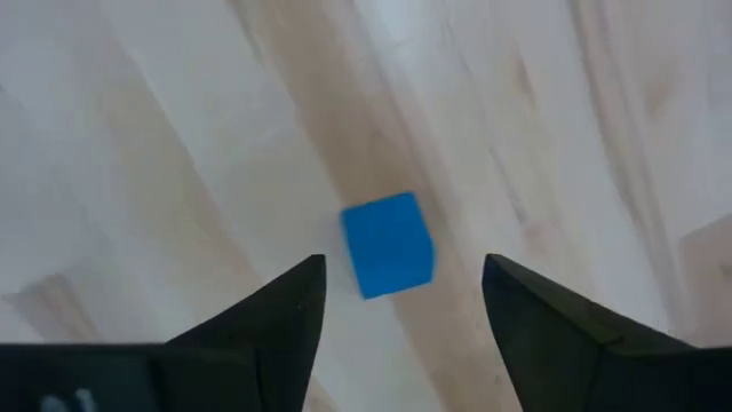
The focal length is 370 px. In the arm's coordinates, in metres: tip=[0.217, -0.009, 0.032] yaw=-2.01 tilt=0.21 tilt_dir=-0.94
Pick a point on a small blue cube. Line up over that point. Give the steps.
Small blue cube: pixel (389, 243)
Where the gripper would land: (388, 239)
Gap right in the image ≈ 0.000 m
Gap up in the image ≈ -0.001 m
Image right, in the arm's axes = (cos(yaw), sin(yaw)) = (cos(-2.01), sin(-2.01)) = (-0.425, -0.905)
Image up, in the arm's axes = (-sin(yaw), cos(yaw)) = (0.905, -0.425)
Move = gap right · image right + gap up · image up = 0.000 · (-0.425, -0.905) + (-0.001) · (0.905, -0.425) = (-0.001, 0.000) m
New position = tip + move = (0.217, -0.009) + (-0.001, 0.000) = (0.216, -0.009) m
Distance to move = √((-0.001)² + 0.000²) = 0.001 m
Lined up to begin with (within 0.02 m)? 0.001 < 0.02, so yes
